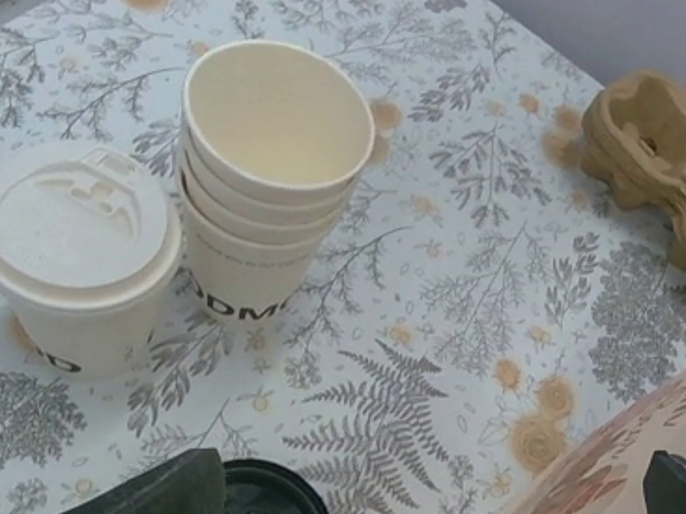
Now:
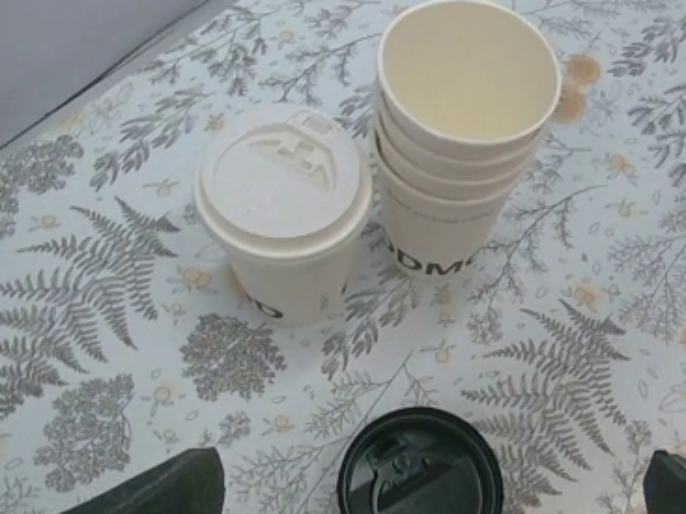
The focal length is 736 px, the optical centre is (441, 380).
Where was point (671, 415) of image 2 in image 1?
[490, 448]
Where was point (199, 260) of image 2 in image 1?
out of view
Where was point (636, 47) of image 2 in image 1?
[433, 95]
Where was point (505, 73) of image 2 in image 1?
[318, 118]
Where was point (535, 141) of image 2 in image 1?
[350, 186]
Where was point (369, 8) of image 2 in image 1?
[160, 41]
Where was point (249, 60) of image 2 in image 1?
[24, 88]
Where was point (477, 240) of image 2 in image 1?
[292, 283]
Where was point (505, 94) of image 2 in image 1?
[319, 139]
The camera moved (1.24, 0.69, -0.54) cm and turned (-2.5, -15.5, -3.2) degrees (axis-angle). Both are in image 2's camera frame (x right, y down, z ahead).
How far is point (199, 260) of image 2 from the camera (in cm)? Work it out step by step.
Match in image 1: out of view, so can't triangulate
Depth by eye ≈ 46.9 cm
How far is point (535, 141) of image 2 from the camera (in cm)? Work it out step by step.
Match in image 1: (350, 186)
Lens distortion: small
Without the rotation = (350, 186) rotated by (2.5, 15.5, 3.2) degrees = (563, 151)
Parallax in x = 563 − 535 = 28 px
Pixels from centre = 563 − 441 = 122 px
Depth = (focal length × move right − pixels from centre × move ahead) / parallax = (736 × 1.24 − 122 × (-0.54)) / 28 = (912.64 − (-65.88)) / 28 = 978.52 / 28 = 34.9 cm
